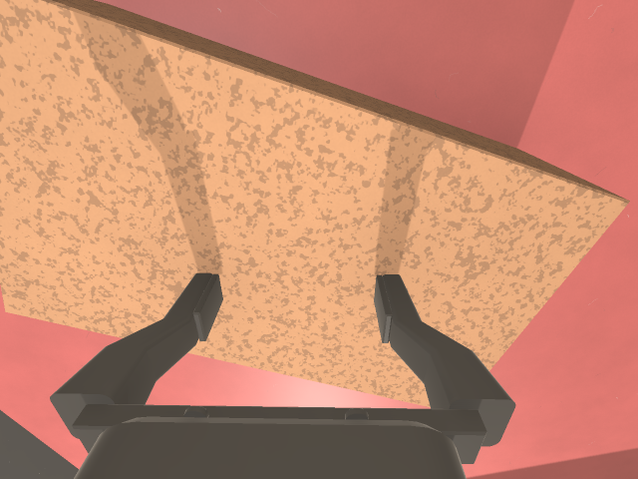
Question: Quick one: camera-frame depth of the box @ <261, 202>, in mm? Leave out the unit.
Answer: 114

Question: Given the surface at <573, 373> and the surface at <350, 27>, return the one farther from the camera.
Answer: surface at <573, 373>

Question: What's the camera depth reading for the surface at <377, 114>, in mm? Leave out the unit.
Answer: 101

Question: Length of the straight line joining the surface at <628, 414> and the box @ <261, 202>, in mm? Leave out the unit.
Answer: 374

